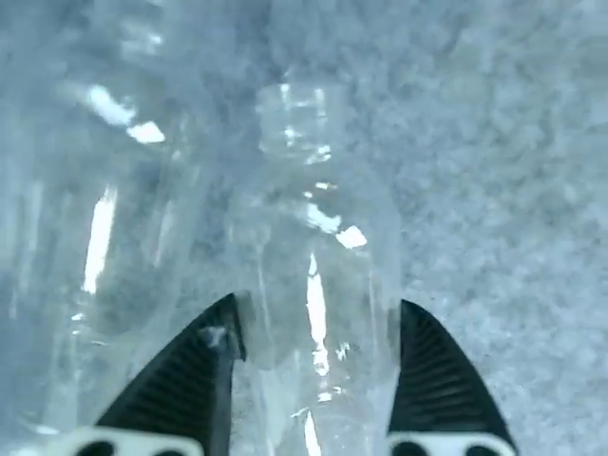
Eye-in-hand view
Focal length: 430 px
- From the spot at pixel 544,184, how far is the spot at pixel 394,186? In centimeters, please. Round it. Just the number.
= 4
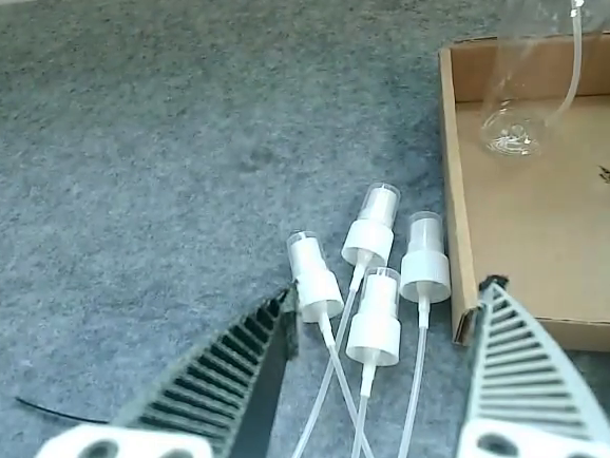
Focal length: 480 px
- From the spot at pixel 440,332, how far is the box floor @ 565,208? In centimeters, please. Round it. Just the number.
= 9
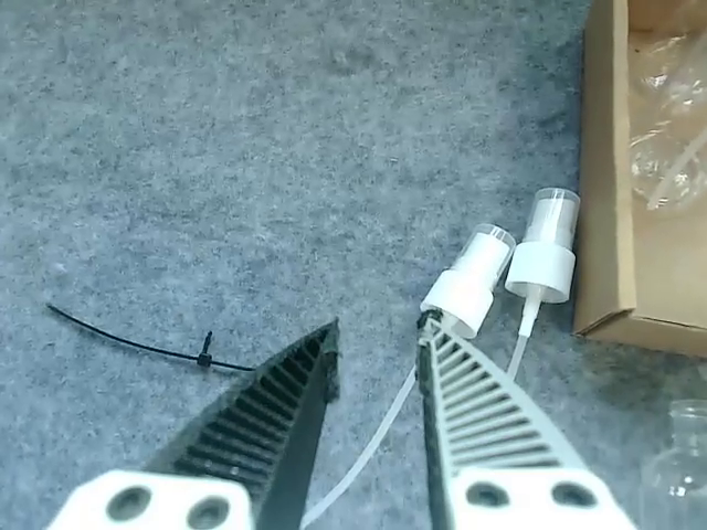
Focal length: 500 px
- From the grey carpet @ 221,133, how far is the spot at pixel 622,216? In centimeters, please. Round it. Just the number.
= 17
